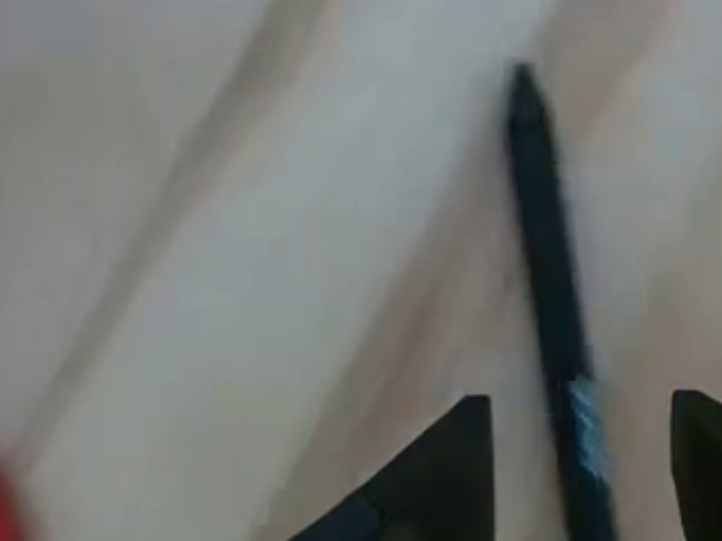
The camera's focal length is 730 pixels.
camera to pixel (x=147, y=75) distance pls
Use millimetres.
Approximately 148 mm.

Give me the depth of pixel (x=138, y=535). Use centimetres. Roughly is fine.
Approximately 14 cm.

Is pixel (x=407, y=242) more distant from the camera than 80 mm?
Yes.

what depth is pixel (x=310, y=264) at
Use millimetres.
Approximately 145 mm.

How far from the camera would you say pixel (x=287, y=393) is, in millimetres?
Approximately 143 mm.

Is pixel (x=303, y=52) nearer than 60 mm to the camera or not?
No.

